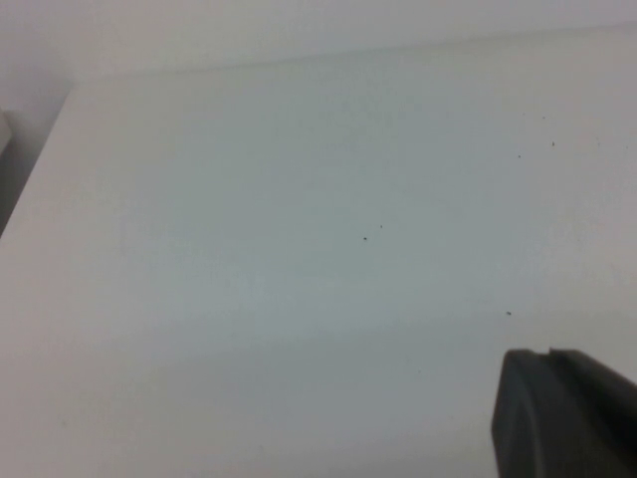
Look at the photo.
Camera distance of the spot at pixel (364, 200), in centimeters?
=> About 39.2 centimeters from the camera.
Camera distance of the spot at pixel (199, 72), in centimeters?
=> About 56.9 centimeters from the camera.
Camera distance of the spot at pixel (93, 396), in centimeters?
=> About 29.6 centimeters from the camera.
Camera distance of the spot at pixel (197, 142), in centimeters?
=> About 47.2 centimeters from the camera.
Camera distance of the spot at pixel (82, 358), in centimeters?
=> About 31.6 centimeters from the camera.
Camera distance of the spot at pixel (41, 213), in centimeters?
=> About 42.2 centimeters from the camera.
